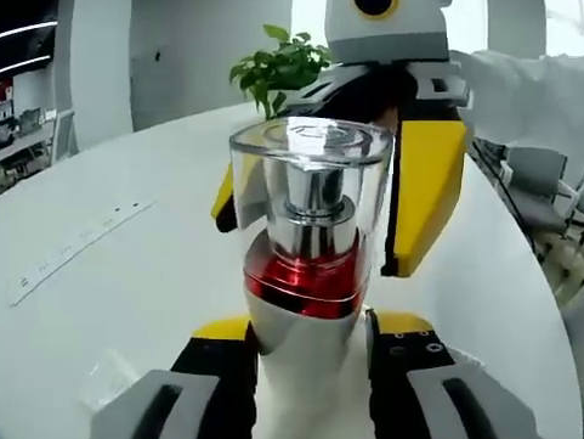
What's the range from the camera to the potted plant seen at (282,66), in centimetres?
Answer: Approx. 68.1 centimetres.
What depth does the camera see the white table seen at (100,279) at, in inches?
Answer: Approx. 8.7 inches.
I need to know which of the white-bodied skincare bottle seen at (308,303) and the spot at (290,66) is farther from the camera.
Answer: The spot at (290,66).
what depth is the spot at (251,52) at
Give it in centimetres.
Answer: Approx. 213.1 centimetres.
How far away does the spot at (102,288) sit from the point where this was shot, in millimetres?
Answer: Approx. 211 millimetres.
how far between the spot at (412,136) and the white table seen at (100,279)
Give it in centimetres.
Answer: Approx. 30.8 centimetres.
